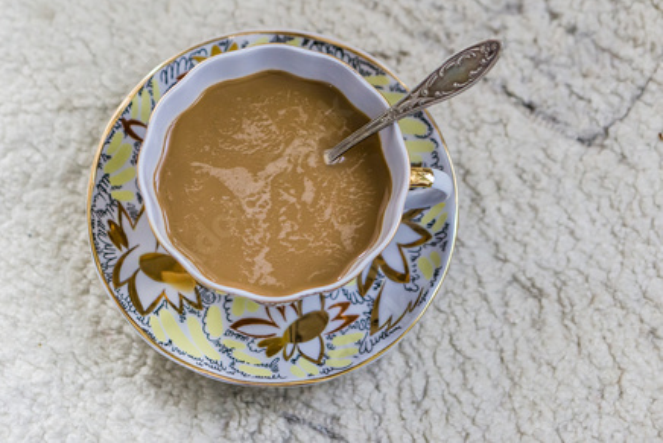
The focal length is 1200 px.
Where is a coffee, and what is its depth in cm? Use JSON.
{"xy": [272, 186], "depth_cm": 41.6}
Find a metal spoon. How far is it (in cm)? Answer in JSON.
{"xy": [429, 92], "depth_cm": 42.3}
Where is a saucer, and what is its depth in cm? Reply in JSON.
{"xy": [244, 320], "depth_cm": 44.6}
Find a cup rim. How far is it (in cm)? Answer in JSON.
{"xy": [155, 165], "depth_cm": 41.8}
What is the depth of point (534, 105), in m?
0.48
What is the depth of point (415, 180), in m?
0.41
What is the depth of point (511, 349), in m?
0.47
